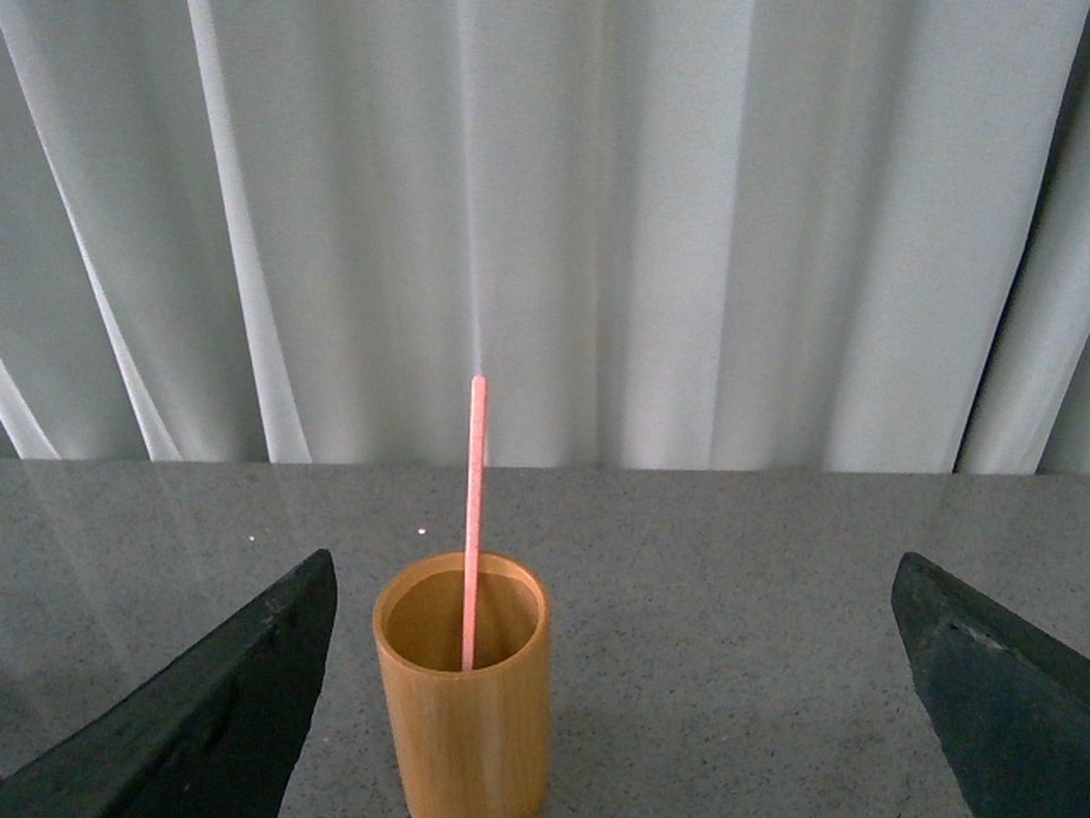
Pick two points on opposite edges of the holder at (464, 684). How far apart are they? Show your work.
Physical size ≈ 7.5 cm
Edge pixels: (384, 685), (549, 683)
Size in the image = sqrt((549 - 384)^2 + (685 - 683)^2) = 165 px
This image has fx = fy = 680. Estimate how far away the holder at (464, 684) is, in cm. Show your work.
Depth = focal length * physical size / size in the image = 680 * 7.5 / 165 = 30.9 cm
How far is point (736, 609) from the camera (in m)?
0.483
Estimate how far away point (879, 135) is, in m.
0.498
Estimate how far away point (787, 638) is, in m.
0.459
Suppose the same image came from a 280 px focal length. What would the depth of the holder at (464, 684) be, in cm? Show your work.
Depth = focal length * physical size / size in the image = 280 * 7.5 / 165 = 12.7 cm
